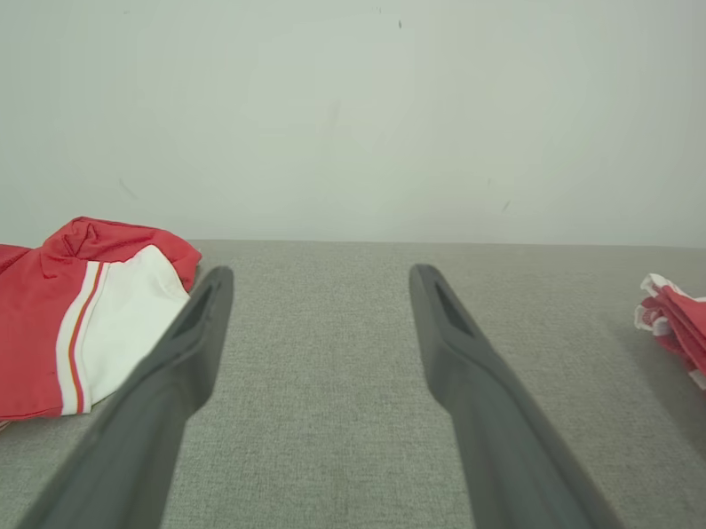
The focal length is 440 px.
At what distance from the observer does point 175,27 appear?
1.802 ft

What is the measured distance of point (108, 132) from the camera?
0.593 m

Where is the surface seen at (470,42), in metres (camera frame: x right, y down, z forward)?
(0.156, -0.297, 0.583)

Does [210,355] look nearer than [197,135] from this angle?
Yes

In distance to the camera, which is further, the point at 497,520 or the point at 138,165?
the point at 138,165

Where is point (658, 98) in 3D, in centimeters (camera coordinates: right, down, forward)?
(43.1, -23.6, 63.0)

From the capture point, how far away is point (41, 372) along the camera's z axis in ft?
0.829

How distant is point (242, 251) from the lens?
0.468 metres

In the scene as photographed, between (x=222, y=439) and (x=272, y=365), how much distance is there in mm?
65

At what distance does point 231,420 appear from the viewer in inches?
9.91

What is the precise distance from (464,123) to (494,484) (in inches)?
24.46

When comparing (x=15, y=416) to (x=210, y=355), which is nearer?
(x=210, y=355)

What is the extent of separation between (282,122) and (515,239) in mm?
404

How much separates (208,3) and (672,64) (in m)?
0.636

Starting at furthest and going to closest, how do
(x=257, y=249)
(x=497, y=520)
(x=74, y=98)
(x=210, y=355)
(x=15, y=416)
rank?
(x=74, y=98), (x=257, y=249), (x=15, y=416), (x=210, y=355), (x=497, y=520)

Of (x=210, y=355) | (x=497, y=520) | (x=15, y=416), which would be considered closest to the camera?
(x=497, y=520)

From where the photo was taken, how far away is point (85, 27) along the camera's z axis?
1.768ft

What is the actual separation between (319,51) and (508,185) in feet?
1.103

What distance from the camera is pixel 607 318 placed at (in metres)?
0.367

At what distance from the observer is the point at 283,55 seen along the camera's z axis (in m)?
0.573

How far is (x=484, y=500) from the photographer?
6.8 cm

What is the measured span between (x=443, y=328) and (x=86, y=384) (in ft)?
0.868

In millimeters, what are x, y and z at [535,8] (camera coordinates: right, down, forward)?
(237, -335, 573)
